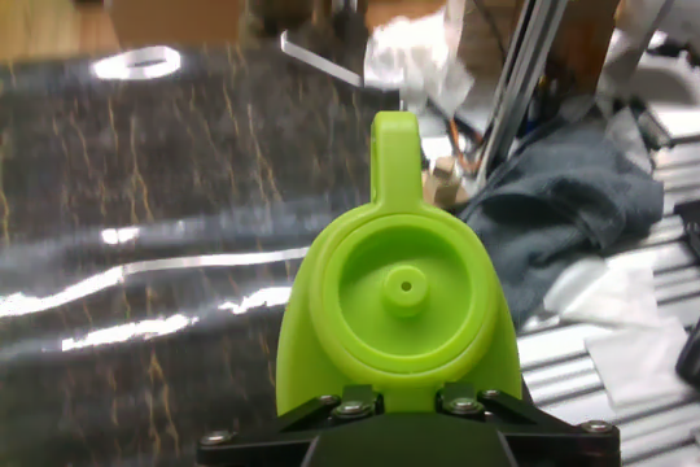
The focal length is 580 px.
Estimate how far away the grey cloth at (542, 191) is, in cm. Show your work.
Physical size ≈ 14.9 cm
Endpoints: (516, 156), (586, 251)
Apparent size = √((586 − 516)² + (251 − 156)²) = 118 px
Depth = focal length × physical size / apparent size = 580 × 14.9 / 118 = 73.2 cm
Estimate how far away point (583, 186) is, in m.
0.696
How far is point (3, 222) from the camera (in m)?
0.653
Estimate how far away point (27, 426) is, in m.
0.541
